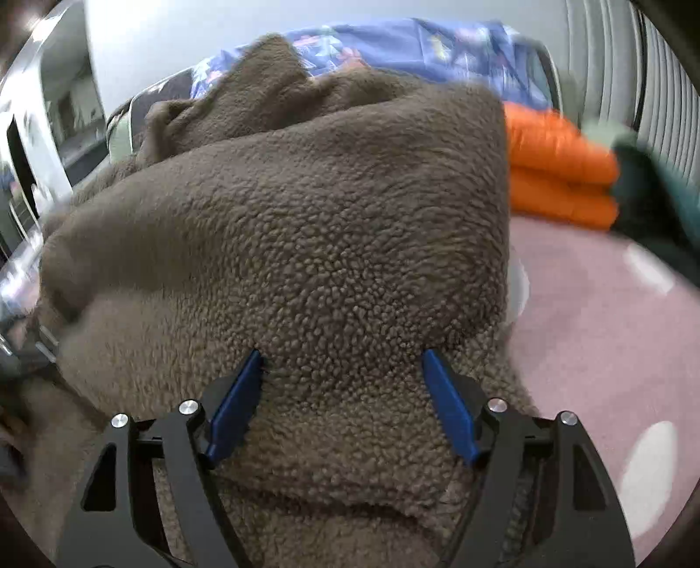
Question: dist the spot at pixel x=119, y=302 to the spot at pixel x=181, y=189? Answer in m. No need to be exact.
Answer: Roughly 0.10 m.

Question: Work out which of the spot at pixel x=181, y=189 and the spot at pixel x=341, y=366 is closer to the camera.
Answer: The spot at pixel x=341, y=366.

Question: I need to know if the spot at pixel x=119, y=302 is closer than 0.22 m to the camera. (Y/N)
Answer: Y.

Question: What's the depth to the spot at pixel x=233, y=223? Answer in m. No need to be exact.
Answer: Roughly 0.11 m.

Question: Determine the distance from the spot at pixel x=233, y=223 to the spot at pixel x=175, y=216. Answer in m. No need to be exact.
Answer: Roughly 0.04 m.

